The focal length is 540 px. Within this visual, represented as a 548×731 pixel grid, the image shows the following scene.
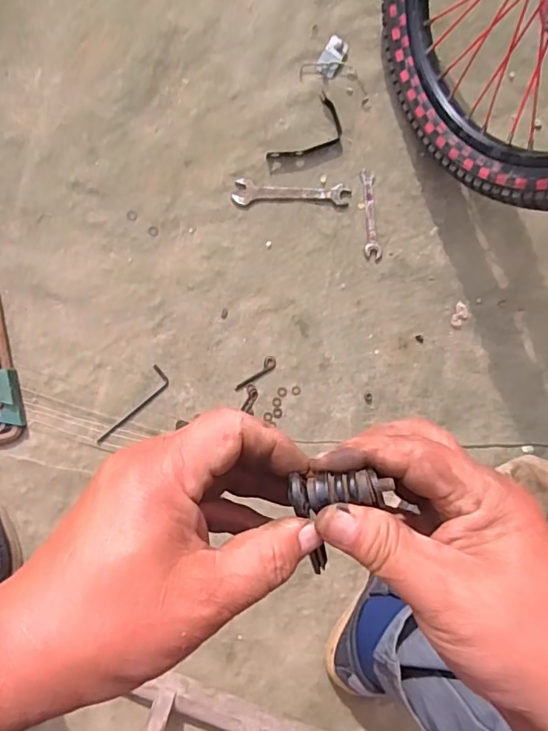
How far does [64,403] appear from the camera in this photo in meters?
0.646

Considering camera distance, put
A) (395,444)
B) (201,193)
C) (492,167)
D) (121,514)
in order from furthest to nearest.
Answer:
1. (201,193)
2. (492,167)
3. (395,444)
4. (121,514)

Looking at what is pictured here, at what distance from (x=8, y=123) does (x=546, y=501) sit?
786mm

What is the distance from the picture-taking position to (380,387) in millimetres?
701

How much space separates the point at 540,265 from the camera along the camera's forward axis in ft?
2.451

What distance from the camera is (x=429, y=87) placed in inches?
26.01

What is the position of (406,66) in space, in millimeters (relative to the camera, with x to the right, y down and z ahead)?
(167, -375, 674)

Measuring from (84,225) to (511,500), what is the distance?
58.5 cm

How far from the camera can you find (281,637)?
2.215ft

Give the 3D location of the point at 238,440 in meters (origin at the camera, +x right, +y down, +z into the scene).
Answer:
(-0.015, 0.031, 0.224)

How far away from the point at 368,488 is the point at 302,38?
0.666 meters

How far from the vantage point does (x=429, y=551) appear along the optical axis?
0.217 meters

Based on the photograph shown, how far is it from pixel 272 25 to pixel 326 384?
0.466 meters

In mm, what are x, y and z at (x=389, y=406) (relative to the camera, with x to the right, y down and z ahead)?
(151, 54, 701)

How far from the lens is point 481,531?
217mm

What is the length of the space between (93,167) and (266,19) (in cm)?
29.4

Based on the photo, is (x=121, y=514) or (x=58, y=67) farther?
(x=58, y=67)

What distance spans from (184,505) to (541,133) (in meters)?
0.778

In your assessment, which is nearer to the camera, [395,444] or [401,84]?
[395,444]

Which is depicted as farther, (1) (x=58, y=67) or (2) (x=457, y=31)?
(2) (x=457, y=31)

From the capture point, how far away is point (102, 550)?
0.630ft

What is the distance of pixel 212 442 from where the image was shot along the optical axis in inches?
8.57

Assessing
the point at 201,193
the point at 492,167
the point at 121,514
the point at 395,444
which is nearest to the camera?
the point at 121,514
